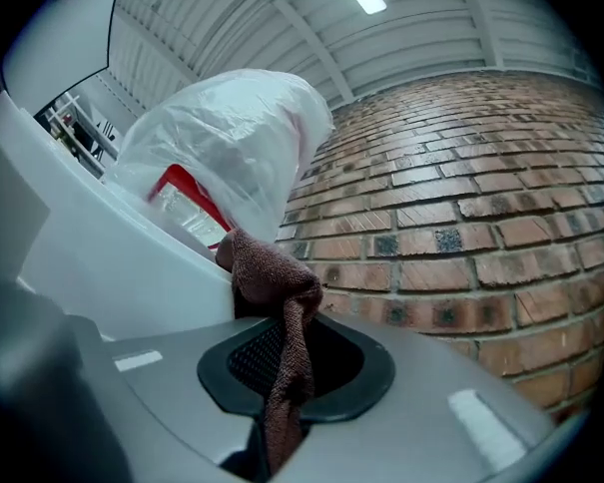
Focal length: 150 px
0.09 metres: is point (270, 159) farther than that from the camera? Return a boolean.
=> true
